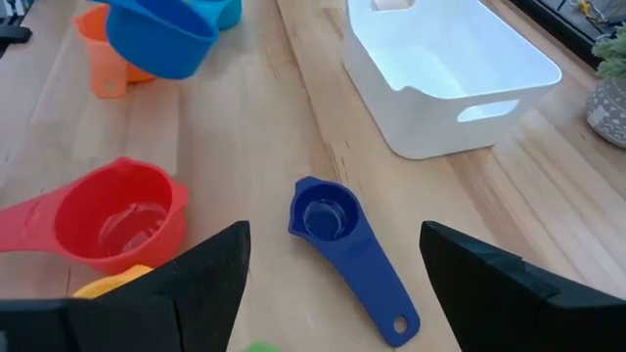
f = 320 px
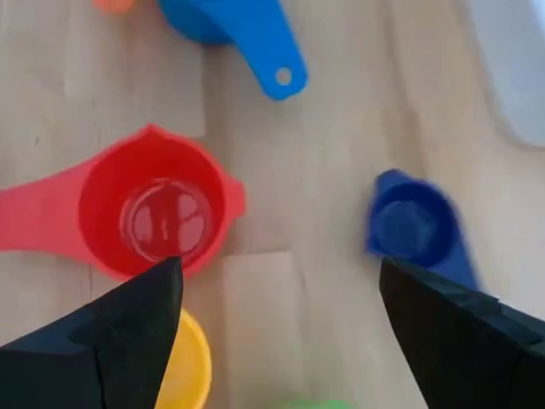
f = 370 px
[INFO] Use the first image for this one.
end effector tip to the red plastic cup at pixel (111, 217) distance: 21.1 centimetres
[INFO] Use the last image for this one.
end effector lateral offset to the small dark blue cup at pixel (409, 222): 8.4 centimetres to the right
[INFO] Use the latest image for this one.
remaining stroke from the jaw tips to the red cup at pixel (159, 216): 11.1 centimetres
